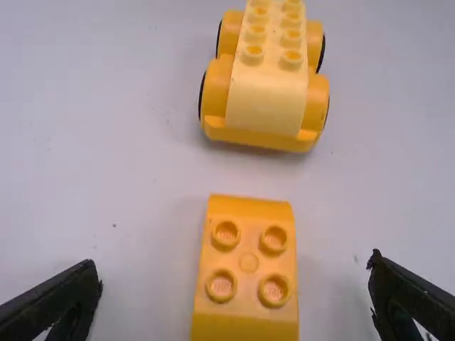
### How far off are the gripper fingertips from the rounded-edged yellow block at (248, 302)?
1.5 centimetres

